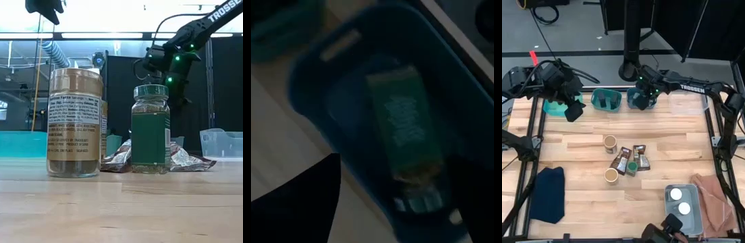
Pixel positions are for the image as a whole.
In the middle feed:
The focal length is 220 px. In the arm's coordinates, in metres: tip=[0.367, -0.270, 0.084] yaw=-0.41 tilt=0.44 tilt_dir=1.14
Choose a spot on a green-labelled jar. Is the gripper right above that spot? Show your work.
Green-labelled jar: at (403, 130)
Going straight down, the gripper lands at: (390, 156)
Gap right in the image ≈ 0.009 m
Gap up in the image ≈ 0.018 m
Image right, in the arm's axes = (cos(yaw), sin(yaw)) = (cos(-0.41), sin(-0.41)) = (0.917, -0.399)
Image up, in the arm's axes = (-sin(yaw), cos(yaw)) = (0.399, 0.917)
Move = gap right × image right + gap up × image up = 0.009 × (0.917, -0.399) + 0.018 × (0.399, 0.917) = (0.015, 0.013) m
Goal = tip + move = (0.367, -0.270) + (0.015, 0.013) = (0.382, -0.257) m
Length of the move = √(0.015² + 0.013²) = 0.01985 m
Lined up (within 0.02 m)? 0.01985 < 0.02, so yes
